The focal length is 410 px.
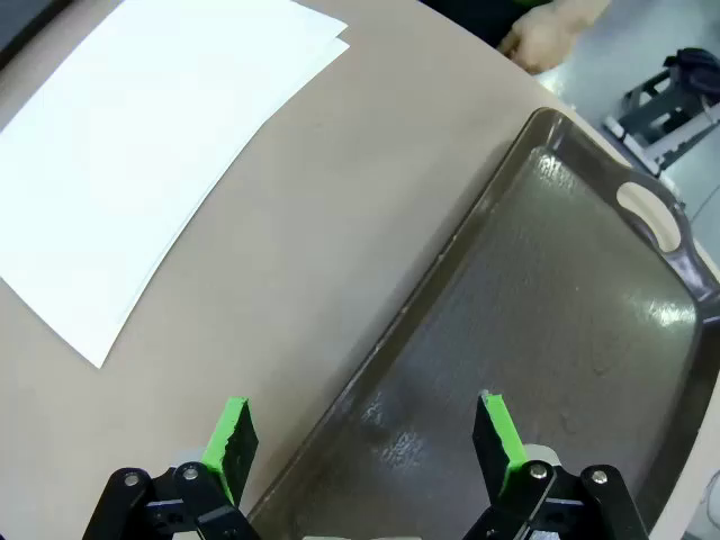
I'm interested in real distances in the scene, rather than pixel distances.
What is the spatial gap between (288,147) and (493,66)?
198mm

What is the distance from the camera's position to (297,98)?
0.28m

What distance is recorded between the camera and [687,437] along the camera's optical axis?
253mm

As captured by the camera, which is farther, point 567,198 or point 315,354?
point 567,198

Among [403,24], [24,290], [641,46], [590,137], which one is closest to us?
[24,290]

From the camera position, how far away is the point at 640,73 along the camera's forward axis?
1670 millimetres

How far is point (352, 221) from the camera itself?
10.43 inches

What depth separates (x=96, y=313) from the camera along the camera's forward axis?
0.23m

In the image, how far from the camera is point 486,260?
0.27 m

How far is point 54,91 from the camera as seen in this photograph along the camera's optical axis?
0.25 meters

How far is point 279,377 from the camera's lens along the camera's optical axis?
240 mm

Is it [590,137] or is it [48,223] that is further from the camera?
[590,137]

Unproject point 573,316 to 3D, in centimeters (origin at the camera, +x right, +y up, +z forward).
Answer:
(15.5, -2.4, 27.2)

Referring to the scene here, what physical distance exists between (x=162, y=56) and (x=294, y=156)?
15.3 centimetres

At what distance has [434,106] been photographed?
11.50 inches

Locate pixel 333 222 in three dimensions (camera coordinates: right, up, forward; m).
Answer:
(-0.019, 0.040, 0.263)

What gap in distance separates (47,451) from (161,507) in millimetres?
215

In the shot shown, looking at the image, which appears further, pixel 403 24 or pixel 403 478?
pixel 403 24

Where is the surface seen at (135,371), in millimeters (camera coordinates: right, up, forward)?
(-144, -56, 226)

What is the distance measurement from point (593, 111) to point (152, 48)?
6.002 feet

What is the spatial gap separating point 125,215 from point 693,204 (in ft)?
7.00

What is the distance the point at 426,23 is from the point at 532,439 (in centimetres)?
35.3

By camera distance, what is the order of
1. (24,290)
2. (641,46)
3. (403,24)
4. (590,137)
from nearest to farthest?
(24,290) < (590,137) < (403,24) < (641,46)
